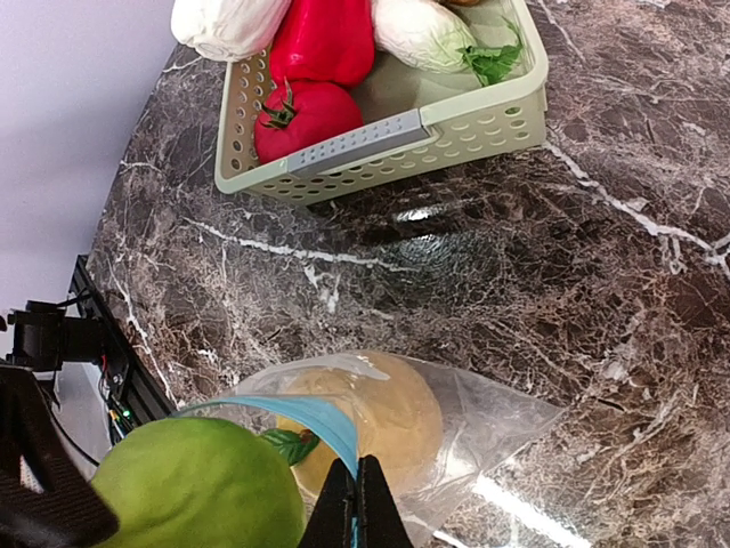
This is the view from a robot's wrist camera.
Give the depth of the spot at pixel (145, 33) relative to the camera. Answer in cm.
~48.8 centimeters.
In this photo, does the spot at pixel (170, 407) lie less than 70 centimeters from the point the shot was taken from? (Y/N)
Y.
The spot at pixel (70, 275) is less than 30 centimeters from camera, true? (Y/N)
N.
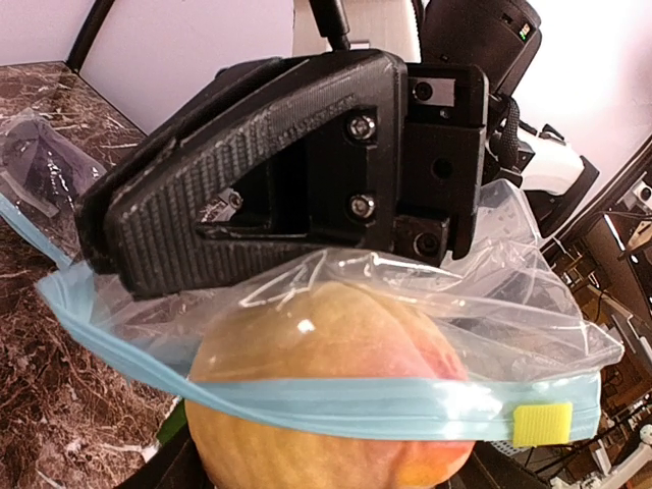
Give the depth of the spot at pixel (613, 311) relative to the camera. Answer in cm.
~51.5 centimeters.
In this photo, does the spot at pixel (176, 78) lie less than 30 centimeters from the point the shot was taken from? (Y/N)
N.
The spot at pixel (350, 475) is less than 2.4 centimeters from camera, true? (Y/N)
N.
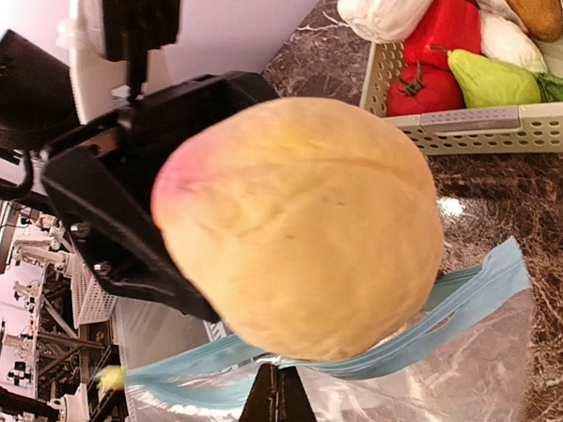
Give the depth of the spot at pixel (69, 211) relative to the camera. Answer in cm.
~9.5 centimeters.
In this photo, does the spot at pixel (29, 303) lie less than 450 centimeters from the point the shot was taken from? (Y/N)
Y.
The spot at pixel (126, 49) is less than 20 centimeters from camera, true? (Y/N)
Y.
